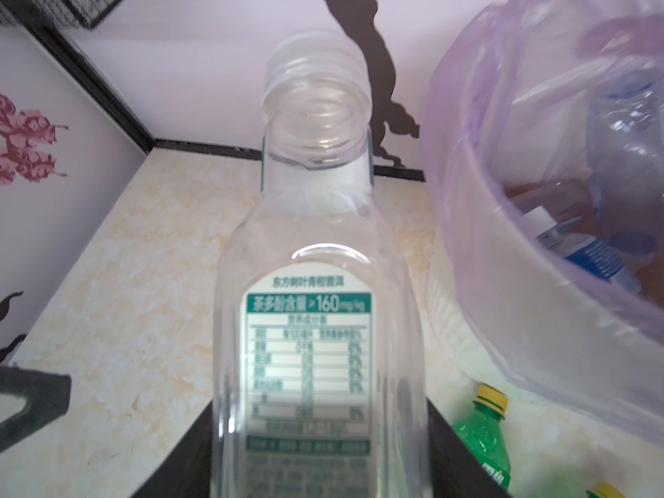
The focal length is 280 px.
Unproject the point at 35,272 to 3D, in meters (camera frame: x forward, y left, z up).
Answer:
(0.542, 0.606, -0.044)

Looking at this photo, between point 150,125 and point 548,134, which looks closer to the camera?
point 548,134

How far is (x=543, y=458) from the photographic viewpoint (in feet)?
1.084

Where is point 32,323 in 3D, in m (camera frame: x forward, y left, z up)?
(0.554, 0.620, -0.145)

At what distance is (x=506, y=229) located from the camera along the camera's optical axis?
129mm

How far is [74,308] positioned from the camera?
50.4cm

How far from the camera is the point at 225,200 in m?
0.556

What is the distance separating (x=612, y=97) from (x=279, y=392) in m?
0.353

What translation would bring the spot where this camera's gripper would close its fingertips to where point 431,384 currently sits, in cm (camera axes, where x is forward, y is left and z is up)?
(27.9, -13.3, -11.7)

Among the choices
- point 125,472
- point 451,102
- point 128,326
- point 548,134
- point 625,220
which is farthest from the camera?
point 128,326

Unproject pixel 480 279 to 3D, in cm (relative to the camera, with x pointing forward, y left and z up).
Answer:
(15.5, -7.9, -1.5)

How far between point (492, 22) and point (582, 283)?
0.528 ft

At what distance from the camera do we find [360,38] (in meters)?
0.381

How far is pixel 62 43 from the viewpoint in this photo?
0.488 meters

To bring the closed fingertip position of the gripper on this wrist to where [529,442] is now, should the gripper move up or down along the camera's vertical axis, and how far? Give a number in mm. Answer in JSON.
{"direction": "down", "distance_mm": 158}

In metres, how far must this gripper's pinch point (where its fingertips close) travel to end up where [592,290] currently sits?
0.113

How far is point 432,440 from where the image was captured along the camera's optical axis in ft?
0.235

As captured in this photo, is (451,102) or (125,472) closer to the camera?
(451,102)

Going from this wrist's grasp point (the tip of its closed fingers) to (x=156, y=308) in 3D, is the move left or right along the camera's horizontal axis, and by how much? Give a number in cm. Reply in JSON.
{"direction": "left", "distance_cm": 30.2}

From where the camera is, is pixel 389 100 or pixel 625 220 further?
pixel 389 100

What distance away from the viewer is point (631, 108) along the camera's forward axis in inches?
9.99

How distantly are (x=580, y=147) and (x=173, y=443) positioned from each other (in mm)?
598

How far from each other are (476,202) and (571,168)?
26.5 cm

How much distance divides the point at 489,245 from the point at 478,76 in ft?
0.344

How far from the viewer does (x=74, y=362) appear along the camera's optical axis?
1.509ft

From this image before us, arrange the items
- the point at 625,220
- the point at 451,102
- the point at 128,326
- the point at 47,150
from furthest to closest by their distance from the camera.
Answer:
the point at 47,150 → the point at 128,326 → the point at 625,220 → the point at 451,102

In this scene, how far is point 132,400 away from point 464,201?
520mm
